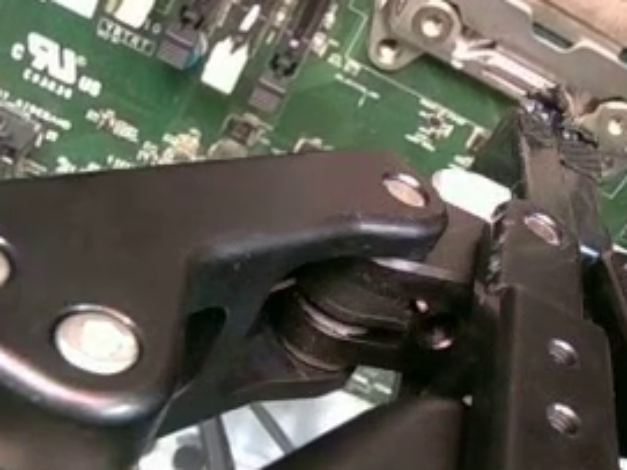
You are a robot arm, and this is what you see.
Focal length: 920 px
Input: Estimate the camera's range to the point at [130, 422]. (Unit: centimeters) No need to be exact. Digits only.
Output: 7
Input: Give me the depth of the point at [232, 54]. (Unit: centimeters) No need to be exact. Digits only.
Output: 19
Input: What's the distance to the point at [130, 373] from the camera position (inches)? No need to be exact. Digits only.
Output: 3
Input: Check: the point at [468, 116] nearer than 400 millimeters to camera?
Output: yes
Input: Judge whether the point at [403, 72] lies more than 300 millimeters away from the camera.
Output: no
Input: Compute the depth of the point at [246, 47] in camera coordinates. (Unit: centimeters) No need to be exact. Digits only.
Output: 19
